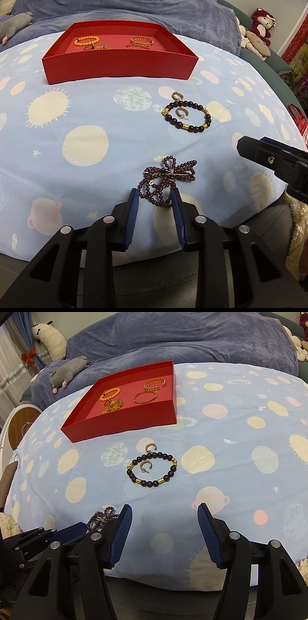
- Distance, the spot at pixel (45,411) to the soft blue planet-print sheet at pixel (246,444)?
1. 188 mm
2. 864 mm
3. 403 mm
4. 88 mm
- 2
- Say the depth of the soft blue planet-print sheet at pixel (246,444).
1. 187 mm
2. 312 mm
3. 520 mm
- 1
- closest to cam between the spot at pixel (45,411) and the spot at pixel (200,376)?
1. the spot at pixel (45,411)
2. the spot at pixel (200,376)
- 2
